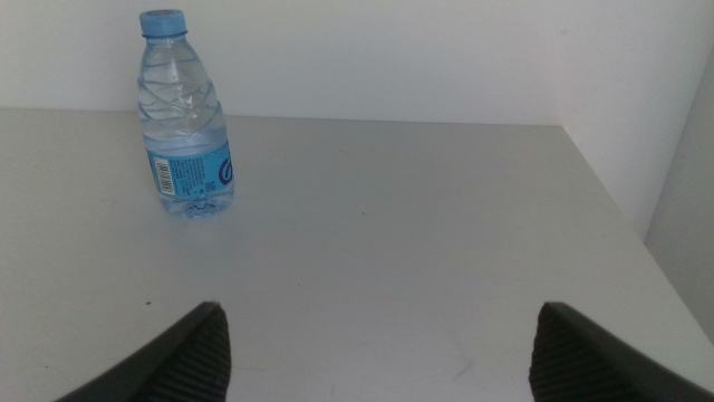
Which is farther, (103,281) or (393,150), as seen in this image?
(393,150)

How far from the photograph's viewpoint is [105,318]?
32.6cm

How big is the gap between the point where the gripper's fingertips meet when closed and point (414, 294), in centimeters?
23.6

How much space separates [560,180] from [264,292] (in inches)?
12.52

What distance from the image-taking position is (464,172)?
514mm

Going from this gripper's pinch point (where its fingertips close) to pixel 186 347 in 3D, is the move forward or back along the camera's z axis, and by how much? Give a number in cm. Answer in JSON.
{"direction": "back", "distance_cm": 2.6}

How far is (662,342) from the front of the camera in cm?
31.1

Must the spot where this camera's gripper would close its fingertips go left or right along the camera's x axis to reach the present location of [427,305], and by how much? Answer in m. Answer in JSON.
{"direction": "right", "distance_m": 0.045}

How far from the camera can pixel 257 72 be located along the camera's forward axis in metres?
0.61

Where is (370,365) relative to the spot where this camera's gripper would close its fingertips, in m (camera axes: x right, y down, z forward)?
(0.005, 0.062, 0.175)

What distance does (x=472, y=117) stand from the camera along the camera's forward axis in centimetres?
62.6

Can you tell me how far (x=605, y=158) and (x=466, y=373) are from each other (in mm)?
466

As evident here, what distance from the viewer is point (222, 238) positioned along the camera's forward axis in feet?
1.34

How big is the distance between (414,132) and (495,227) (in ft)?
0.71

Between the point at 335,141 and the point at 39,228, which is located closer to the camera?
the point at 39,228

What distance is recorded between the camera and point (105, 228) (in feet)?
1.37

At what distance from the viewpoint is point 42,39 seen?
23.81 inches

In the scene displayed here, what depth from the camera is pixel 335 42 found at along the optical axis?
1.925 feet

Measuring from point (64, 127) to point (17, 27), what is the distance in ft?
0.42

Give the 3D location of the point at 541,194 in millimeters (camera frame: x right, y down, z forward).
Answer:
(180, -8, 475)

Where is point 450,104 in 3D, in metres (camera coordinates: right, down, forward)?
(0.123, -0.121, 0.618)

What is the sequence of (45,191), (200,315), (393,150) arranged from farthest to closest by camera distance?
(393,150)
(45,191)
(200,315)

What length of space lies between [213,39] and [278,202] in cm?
25.2

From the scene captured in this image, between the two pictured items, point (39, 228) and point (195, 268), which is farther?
point (39, 228)

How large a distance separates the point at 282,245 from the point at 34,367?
17.9 cm

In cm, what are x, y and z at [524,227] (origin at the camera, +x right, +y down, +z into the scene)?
(14.7, 2.0, 42.5)

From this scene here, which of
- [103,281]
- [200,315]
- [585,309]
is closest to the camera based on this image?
[200,315]
